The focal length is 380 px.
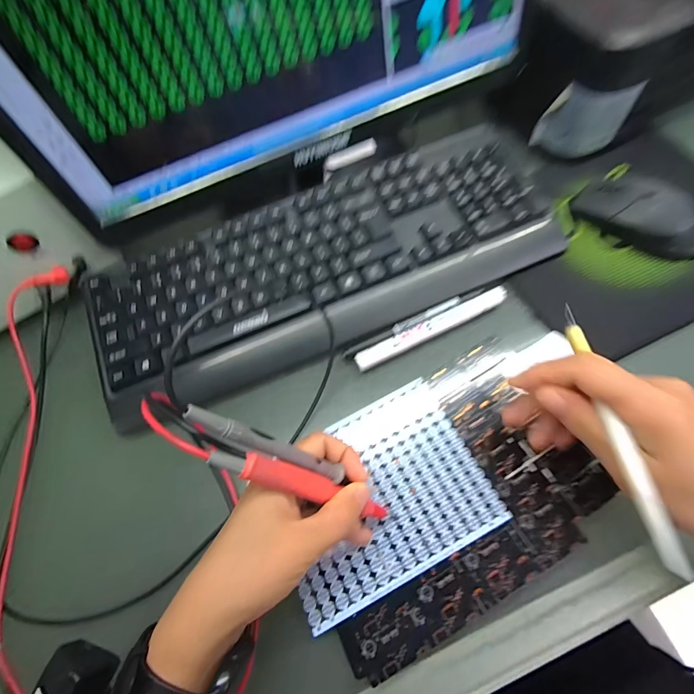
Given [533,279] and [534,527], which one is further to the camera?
[533,279]

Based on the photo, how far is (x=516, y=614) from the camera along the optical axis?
254 mm

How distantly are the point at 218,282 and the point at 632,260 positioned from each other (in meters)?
0.387

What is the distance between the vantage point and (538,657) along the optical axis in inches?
9.55

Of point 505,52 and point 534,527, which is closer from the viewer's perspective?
point 534,527

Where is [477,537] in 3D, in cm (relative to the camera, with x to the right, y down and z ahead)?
(9.0, 13.1, 26.0)

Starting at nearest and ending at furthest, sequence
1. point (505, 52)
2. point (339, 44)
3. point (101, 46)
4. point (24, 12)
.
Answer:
point (24, 12)
point (101, 46)
point (339, 44)
point (505, 52)

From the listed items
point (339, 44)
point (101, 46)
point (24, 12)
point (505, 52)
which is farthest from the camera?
point (505, 52)

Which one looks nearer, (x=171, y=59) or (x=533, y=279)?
(x=171, y=59)

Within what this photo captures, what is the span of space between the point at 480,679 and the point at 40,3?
0.496 m

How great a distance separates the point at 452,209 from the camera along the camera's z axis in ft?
1.177

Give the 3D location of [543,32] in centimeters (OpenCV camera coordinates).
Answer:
(18.0, -28.8, 34.6)

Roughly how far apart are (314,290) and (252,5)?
20.6 centimetres

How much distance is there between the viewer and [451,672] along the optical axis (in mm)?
241

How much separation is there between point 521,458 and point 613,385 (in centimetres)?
10.2

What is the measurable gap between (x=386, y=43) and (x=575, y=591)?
437 millimetres

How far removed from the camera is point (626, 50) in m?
0.316

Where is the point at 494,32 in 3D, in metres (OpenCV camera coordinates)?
(0.133, -0.283, 0.339)

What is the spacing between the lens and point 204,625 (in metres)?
0.197

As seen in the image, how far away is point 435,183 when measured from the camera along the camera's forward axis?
0.367 metres

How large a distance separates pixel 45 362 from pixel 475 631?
41.6cm

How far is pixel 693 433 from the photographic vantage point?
0.184 meters

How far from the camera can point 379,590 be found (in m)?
0.252
